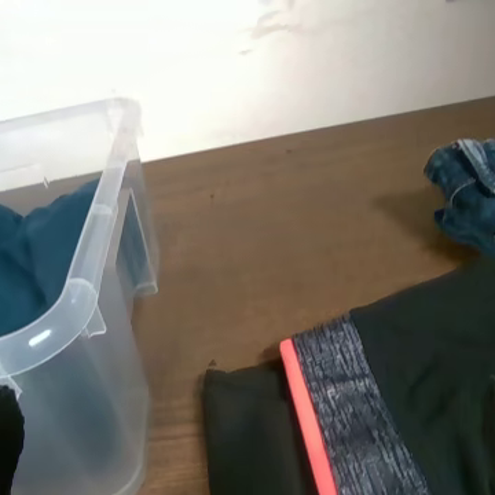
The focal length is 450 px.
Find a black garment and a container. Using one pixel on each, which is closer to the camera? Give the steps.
Black garment: pixel (256, 453), depth ≈ 22.2 cm
Container: pixel (18, 160), depth ≈ 37.2 cm
Comparison: 22.2 < 37.2
Answer: black garment
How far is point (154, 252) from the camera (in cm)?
40.1
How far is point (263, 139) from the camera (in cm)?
59.8
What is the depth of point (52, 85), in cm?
54.1
